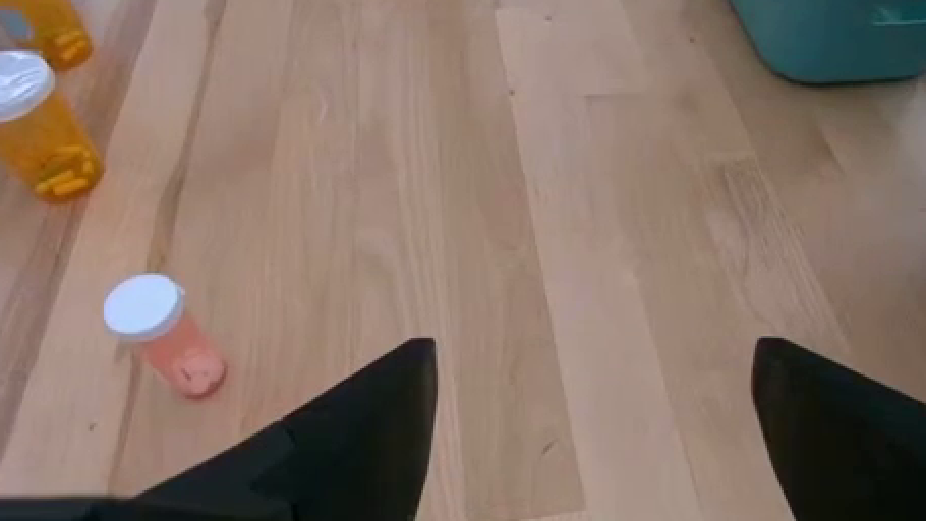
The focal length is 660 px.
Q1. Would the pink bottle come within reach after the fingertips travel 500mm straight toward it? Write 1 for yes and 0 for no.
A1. 1

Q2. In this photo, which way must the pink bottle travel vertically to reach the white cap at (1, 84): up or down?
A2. Up.

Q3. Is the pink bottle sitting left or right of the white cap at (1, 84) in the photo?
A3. Right.

